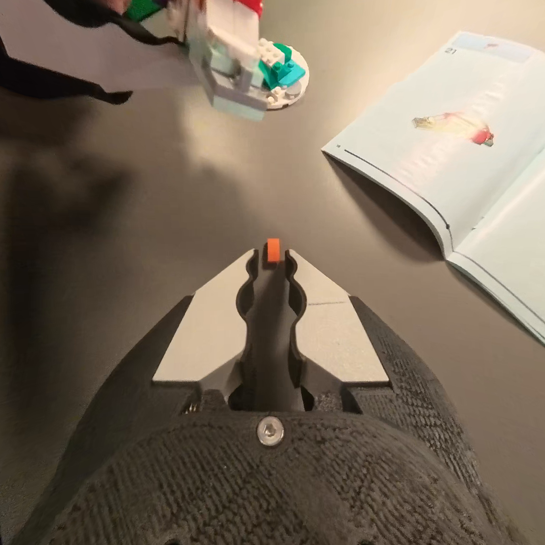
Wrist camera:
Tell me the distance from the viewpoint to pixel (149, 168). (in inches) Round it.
approx. 7 in
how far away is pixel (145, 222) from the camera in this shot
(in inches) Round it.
approx. 6 in
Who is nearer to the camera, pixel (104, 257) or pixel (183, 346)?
pixel (183, 346)
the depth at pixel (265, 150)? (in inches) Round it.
approx. 7 in
